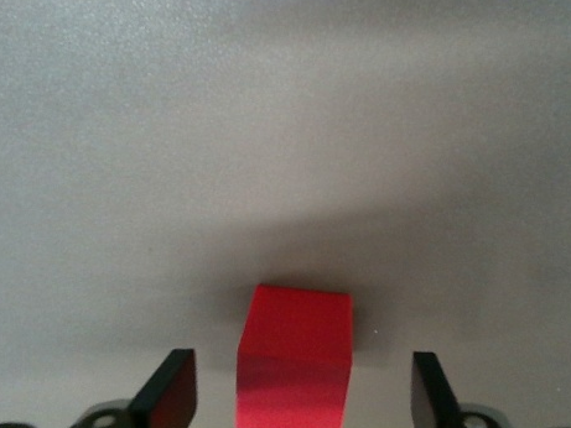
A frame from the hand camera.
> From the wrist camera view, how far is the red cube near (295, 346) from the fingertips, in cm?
2.7 cm
